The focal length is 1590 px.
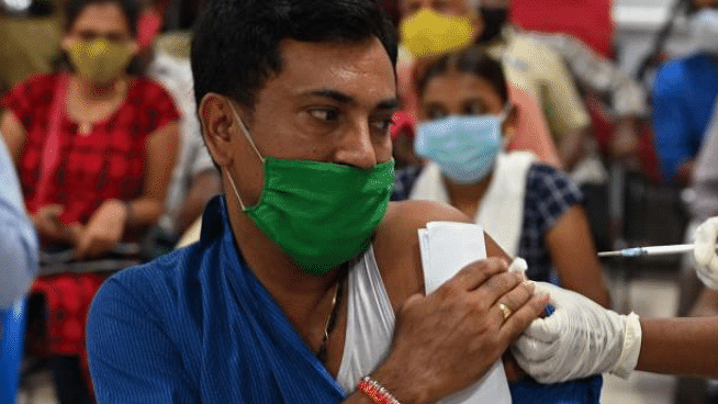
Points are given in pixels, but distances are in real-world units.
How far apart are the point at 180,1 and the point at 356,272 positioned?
224 inches

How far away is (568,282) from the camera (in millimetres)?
3169

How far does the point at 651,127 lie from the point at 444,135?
3349 mm

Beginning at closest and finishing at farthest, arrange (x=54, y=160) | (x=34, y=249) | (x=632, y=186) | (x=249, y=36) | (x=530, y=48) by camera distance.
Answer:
1. (x=249, y=36)
2. (x=34, y=249)
3. (x=54, y=160)
4. (x=530, y=48)
5. (x=632, y=186)

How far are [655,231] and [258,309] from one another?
561 cm

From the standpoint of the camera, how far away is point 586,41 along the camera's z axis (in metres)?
6.96

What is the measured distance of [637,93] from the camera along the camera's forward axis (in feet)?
21.3

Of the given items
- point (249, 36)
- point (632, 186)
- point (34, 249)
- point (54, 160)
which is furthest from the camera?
point (632, 186)

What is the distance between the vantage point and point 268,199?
5.30 feet

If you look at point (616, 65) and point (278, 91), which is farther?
point (616, 65)

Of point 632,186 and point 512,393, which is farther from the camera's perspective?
point 632,186

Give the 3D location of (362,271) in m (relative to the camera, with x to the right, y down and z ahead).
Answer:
(0.00, 0.07, 1.68)

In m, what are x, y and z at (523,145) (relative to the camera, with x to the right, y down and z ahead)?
(0.40, -0.14, 3.85)

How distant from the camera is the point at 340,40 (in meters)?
1.59

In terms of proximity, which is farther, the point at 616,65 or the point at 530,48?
the point at 616,65

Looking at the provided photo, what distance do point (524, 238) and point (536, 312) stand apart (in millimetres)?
1669

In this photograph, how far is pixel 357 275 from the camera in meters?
1.68

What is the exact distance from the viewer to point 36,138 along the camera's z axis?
4.23m

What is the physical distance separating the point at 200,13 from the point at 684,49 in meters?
6.07

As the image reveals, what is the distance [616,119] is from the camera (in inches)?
249

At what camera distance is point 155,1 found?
7.16 m

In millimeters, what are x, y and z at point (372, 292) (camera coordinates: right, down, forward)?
(14, 95, 1665)

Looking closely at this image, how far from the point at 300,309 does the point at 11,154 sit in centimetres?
273
